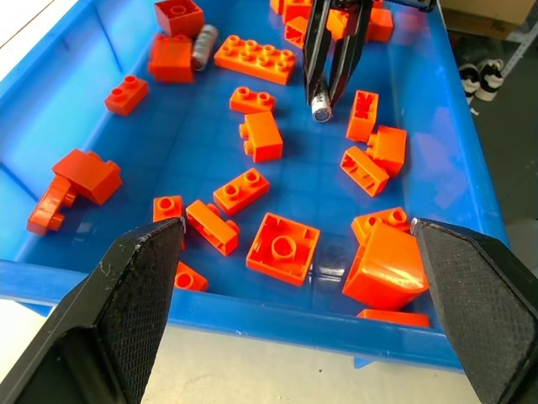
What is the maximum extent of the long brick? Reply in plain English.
Physically, the long brick is about 6 cm in length.
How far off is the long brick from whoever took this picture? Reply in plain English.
As far as I can tell, the long brick is 26 cm from the camera.
